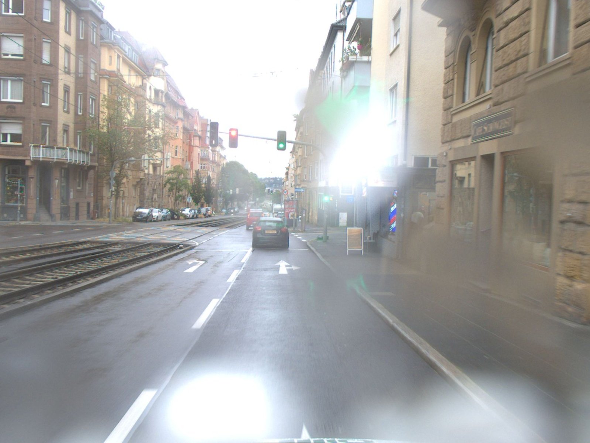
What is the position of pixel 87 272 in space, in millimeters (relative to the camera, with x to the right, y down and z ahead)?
(-5945, 1397, 17046)

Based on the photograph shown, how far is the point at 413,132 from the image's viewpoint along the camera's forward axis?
21703 millimetres

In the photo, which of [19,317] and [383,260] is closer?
[19,317]

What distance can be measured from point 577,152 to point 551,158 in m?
2.40

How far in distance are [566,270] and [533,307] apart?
1.04 metres

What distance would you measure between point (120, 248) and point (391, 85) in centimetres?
1437

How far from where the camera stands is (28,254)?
22248 mm

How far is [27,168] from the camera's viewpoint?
47.6 metres

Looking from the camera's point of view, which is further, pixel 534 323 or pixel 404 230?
pixel 404 230

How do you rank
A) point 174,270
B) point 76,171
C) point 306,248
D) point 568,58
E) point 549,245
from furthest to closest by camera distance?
1. point 76,171
2. point 306,248
3. point 174,270
4. point 549,245
5. point 568,58

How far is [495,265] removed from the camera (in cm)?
1197

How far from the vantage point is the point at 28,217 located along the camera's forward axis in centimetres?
4843

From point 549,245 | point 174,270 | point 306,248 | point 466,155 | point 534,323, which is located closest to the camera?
point 534,323

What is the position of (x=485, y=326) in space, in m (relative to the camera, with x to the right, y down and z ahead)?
(2.65, 1.39, 8.29)

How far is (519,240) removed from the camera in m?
11.5

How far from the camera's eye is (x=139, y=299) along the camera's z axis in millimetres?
11011

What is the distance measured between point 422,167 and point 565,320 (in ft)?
44.3

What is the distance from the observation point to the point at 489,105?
504 inches

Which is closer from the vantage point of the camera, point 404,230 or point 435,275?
point 435,275

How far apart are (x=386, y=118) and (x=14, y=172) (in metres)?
39.0

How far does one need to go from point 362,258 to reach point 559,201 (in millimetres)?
12764

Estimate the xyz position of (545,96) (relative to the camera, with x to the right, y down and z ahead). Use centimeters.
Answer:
(424, -202, 1007)

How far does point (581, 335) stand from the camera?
7579 millimetres
